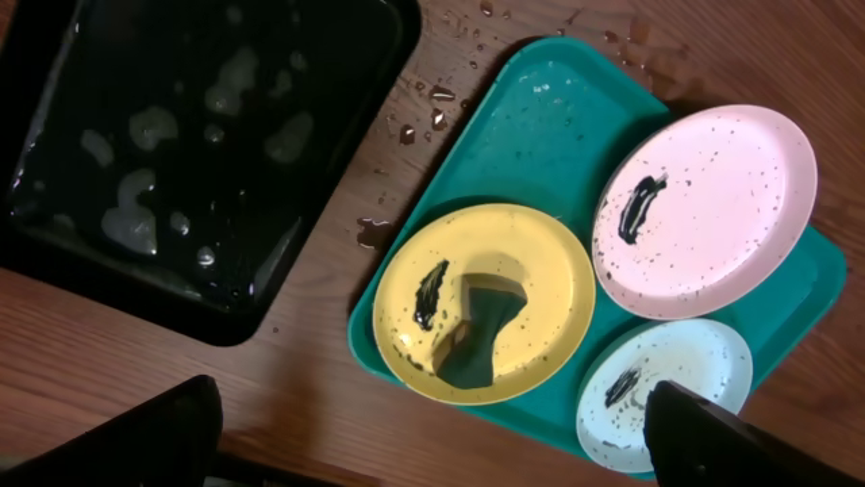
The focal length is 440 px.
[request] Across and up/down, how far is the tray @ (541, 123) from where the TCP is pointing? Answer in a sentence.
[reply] Lining the jaws up with the tray @ (541, 123) requires a translation of 80 mm right and 9 mm up.
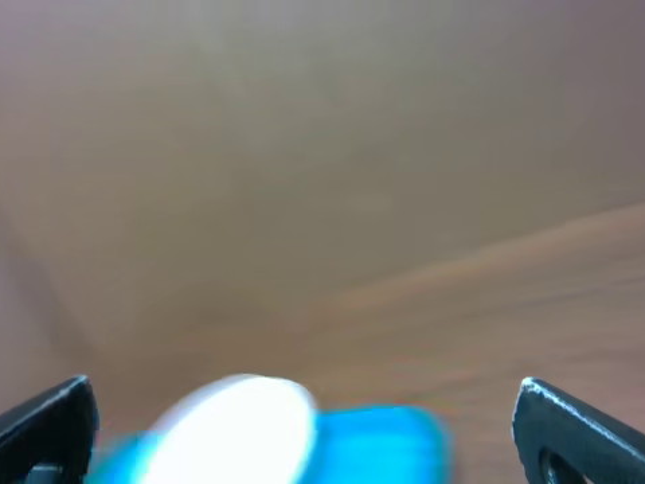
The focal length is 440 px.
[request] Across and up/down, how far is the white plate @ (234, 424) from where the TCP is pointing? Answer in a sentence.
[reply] Lining the jaws up with the white plate @ (234, 424) requires a translation of 78 mm left and 308 mm down.
